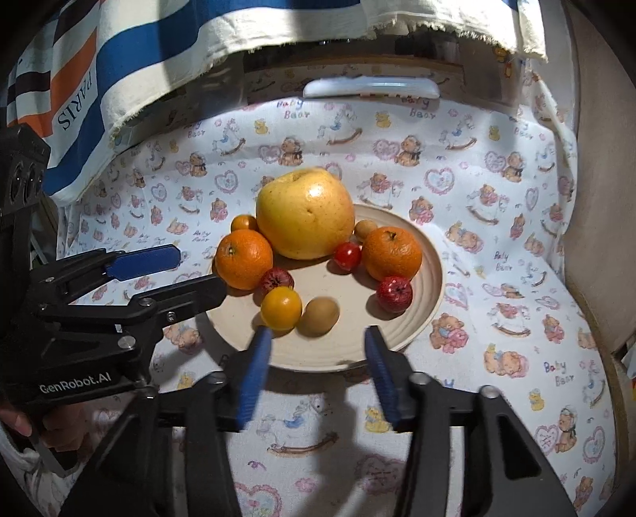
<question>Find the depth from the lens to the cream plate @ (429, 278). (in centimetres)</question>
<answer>17.8 cm</answer>
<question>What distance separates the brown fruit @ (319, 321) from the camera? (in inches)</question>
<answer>6.1 in</answer>
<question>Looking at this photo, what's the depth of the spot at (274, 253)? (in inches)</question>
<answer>9.2 in</answer>
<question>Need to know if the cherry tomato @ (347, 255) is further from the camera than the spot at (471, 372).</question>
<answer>Yes</answer>
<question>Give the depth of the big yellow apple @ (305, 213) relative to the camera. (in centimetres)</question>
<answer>18.3 cm</answer>
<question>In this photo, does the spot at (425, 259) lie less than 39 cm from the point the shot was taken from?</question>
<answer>Yes</answer>
